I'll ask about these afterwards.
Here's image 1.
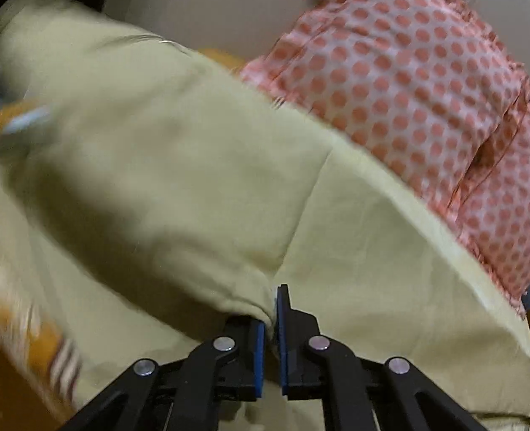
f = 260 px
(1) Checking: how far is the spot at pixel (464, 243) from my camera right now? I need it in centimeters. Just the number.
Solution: 41.6
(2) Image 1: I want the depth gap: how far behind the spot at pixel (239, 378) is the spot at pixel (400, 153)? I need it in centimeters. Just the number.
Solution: 35.2
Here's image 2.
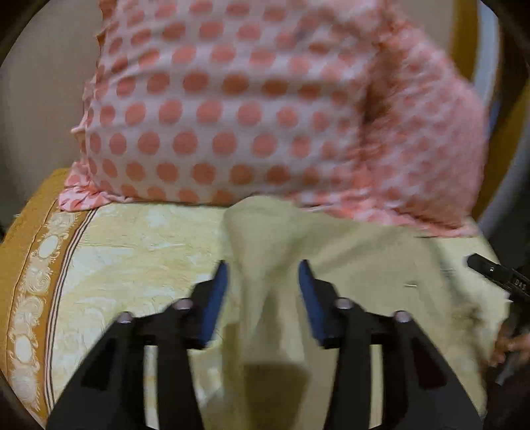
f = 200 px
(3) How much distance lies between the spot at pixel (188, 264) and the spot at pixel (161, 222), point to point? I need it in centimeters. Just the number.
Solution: 6.9
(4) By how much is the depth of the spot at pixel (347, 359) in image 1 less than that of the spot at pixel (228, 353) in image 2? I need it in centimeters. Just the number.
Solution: 6.7
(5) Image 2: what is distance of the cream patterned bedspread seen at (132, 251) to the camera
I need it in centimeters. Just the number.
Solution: 17.8
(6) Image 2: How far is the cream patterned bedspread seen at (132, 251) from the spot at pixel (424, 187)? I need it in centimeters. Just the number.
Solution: 45.6
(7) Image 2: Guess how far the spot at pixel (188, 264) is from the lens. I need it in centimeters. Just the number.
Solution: 18.4
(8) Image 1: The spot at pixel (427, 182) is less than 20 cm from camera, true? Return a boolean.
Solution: false
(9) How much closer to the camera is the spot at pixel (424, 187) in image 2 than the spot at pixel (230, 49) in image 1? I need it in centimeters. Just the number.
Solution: 23.0
